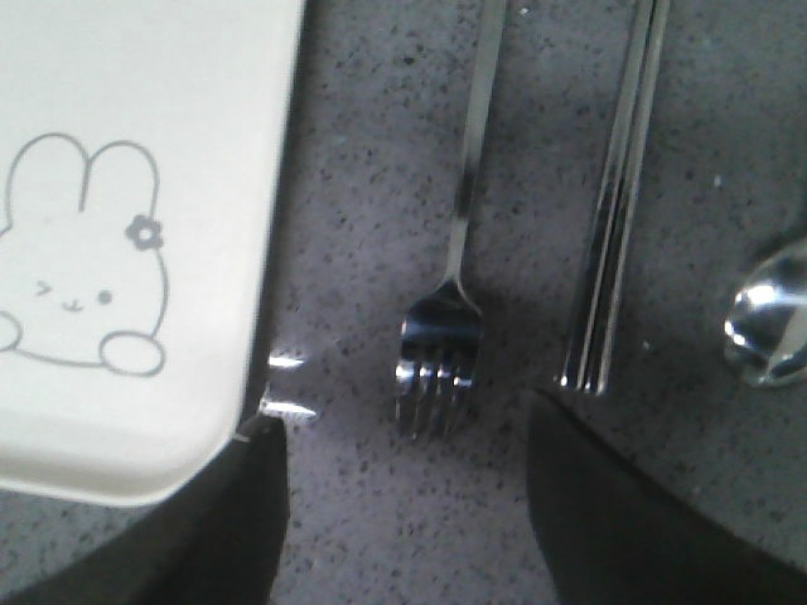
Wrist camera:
[request] How far should the end effector advance along its axis to be level with the fork at x=441, y=330 (inches)? Answer in a sentence.
[reply] It's 3.1 inches.
[request] how much left or right till im lined up with the fork at x=441, y=330
Give it in inches. Tell me briefly.
[reply] Best guess: 0.4 inches right.
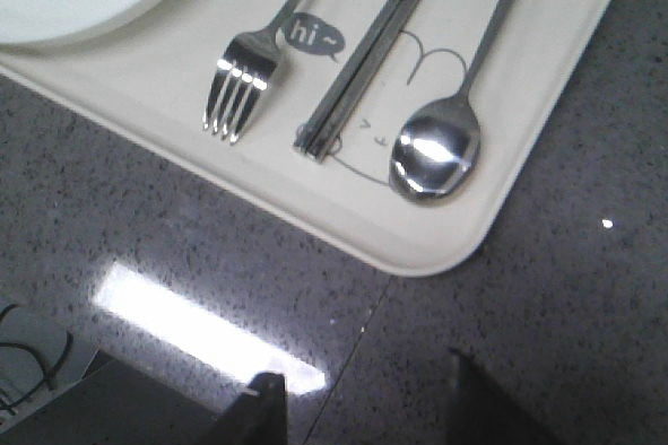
[request] How far should the end effector advance along its axis to be level with the white plate at x=28, y=22 (inches)? Answer in a sentence.
[reply] It's 7.3 inches.
[request] how much left or right till im lined up with the white plate at x=28, y=22
Give it in inches. Tell me briefly.
[reply] Best guess: 6.3 inches left.
